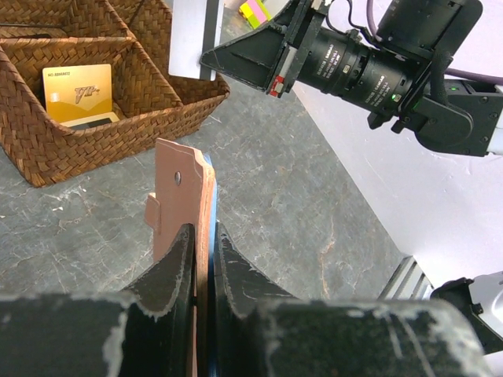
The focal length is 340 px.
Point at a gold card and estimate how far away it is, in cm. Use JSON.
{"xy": [77, 84], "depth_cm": 34.1}
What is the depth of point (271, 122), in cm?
65.2
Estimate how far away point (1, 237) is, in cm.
26.1
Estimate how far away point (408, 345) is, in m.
0.031
